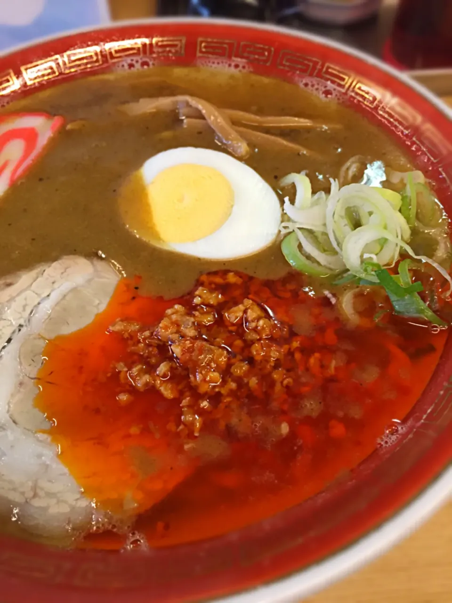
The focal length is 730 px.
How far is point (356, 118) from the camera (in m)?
0.271
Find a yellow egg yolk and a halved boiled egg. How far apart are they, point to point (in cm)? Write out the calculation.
Yellow egg yolk: pixel (189, 202), depth ≈ 25.2 cm
Halved boiled egg: pixel (205, 204), depth ≈ 25.2 cm
Gap across the image ≈ 0.6 cm
Depth gap = 25.2 - 25.2 = 0.0 cm
Total distance = √(gap across the image² + depth gap²) = √(0.6² + 0.0²) = 0.6 cm
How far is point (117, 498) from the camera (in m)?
0.202
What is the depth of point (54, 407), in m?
0.216
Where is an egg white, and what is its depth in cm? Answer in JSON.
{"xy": [245, 211], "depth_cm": 25.3}
